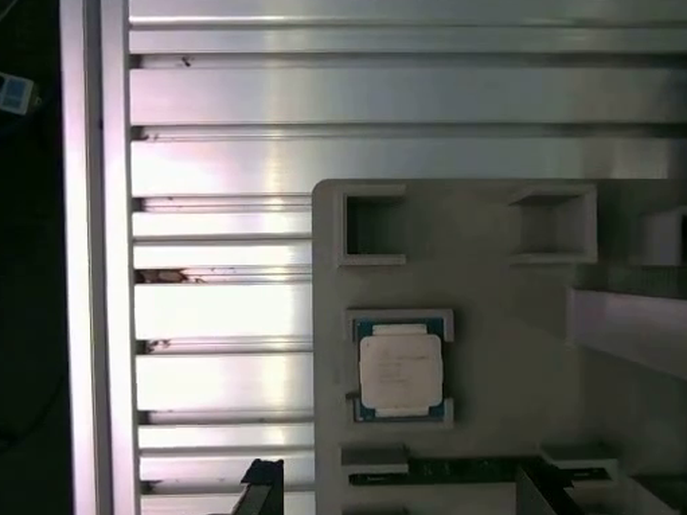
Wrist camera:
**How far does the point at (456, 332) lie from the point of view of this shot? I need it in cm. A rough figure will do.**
29

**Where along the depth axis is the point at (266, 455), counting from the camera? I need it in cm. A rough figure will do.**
30

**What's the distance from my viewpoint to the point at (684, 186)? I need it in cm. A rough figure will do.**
29

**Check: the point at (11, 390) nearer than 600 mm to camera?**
no

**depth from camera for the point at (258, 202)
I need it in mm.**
300

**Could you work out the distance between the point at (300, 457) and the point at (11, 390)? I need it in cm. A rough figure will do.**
109

